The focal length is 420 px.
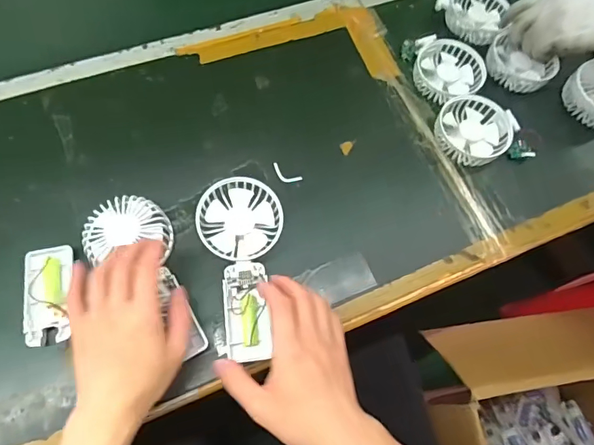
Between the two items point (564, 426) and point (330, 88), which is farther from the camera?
point (564, 426)

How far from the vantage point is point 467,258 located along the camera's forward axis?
1.577ft

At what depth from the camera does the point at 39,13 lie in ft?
3.241

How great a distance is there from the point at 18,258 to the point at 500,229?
52.9cm

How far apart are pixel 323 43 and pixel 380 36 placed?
0.082m

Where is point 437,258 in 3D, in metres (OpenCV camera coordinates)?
(0.159, 0.040, 0.483)

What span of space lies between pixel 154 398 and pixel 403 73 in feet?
1.592

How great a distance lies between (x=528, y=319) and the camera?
0.919 m

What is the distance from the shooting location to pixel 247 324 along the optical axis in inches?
16.66

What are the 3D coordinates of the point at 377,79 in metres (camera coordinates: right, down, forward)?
(0.108, -0.193, 0.568)

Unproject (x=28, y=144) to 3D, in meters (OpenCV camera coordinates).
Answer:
(-0.314, -0.092, 0.486)

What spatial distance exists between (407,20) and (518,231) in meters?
0.334

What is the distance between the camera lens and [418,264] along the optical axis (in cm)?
47.6

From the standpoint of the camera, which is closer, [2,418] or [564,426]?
[2,418]

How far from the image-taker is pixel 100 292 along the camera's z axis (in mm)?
366

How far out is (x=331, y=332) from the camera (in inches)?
15.52

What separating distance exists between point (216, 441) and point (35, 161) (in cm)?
42.9

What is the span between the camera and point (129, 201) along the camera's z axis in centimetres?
44.4

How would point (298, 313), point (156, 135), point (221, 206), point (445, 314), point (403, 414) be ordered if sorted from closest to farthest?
1. point (298, 313)
2. point (221, 206)
3. point (156, 135)
4. point (403, 414)
5. point (445, 314)

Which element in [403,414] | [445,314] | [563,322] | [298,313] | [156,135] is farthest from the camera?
[445,314]

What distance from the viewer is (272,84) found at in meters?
0.543

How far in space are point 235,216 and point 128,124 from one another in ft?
0.603

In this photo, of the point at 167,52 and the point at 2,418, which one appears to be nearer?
the point at 2,418
